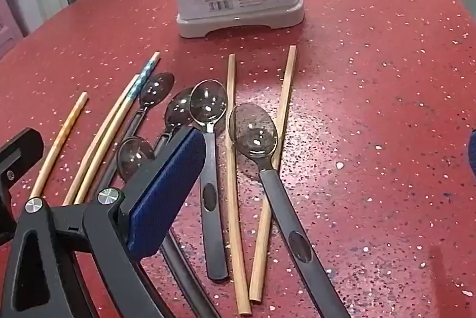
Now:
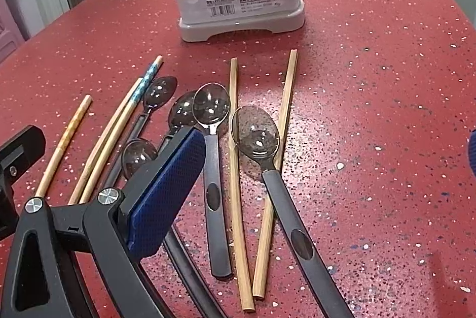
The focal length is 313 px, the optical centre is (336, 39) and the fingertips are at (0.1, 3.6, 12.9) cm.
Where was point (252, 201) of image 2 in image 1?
[249, 201]
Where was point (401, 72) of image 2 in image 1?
[402, 69]
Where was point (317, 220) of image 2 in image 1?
[315, 221]
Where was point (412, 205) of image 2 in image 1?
[413, 206]
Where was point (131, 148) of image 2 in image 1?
[127, 146]
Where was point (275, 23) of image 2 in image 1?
[274, 19]
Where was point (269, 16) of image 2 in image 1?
[268, 11]
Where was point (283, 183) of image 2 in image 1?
[281, 183]
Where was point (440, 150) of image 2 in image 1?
[442, 149]
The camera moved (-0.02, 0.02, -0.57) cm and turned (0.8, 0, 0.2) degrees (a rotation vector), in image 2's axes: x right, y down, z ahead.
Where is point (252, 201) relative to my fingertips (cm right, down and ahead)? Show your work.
Match in image 1: (249, 201)
Lens distortion: too large to triangulate
Estimated depth ~ 16.4 cm
Right of the camera ~ -5.0 cm
Down from the camera ~ 9.6 cm
From the fingertips = (right, down, depth) - fingertips = (-5.0, 9.6, 16.4) - (0.1, 3.6, 12.9) = (-5.1, 6.0, 3.5) cm
Would closing now pinch that exact spot? no
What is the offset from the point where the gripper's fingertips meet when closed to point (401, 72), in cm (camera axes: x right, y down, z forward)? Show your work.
Match in image 1: (402, 69)
Lens distortion: small
Without the rotation = (402, 69) rotated by (-0.8, 0, -0.2) degrees = (402, 73)
Parallax in x = 402 - 401 = 1 px, too small to triangulate
Estimated depth ~ 27.1 cm
Right of the camera ~ 5.8 cm
Down from the camera ~ 2.9 cm
From the fingertips = (right, down, depth) - fingertips = (5.8, 2.9, 27.1) - (0.1, 3.6, 12.9) = (5.7, -0.7, 14.2) cm
Would closing now pinch that exact spot? no
